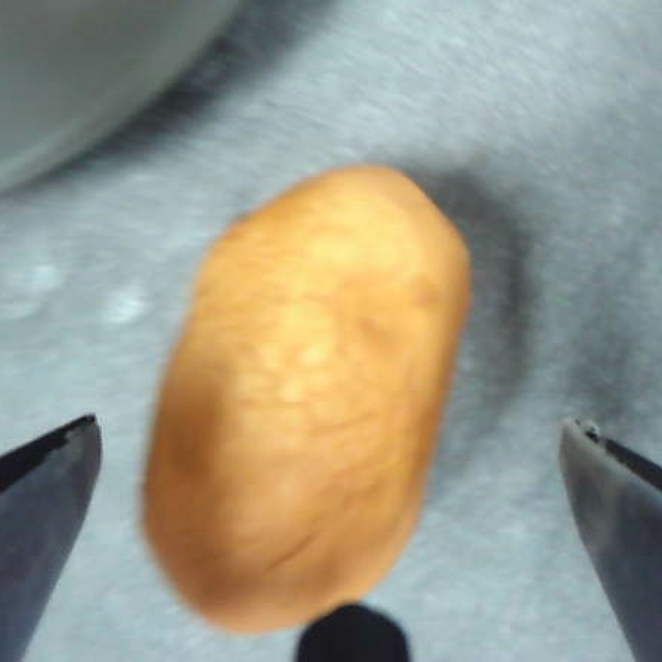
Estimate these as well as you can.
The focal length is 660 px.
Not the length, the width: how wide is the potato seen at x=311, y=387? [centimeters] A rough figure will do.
About 5 centimeters across.
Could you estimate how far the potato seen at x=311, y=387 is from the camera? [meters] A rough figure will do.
0.11 meters.
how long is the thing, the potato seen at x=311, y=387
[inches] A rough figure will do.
Estimated 3 inches.
